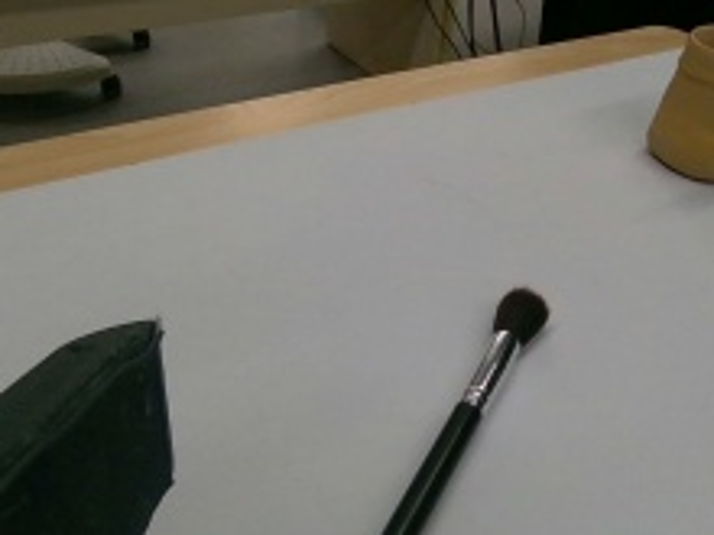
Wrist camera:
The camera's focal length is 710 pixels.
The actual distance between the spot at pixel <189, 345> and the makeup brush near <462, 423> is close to 12.6 cm.
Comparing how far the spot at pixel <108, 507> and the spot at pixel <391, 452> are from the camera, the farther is the spot at pixel <391, 452>.
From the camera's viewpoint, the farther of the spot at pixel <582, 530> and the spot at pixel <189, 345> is the spot at pixel <189, 345>.
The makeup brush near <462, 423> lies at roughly 26.6 cm from the camera.
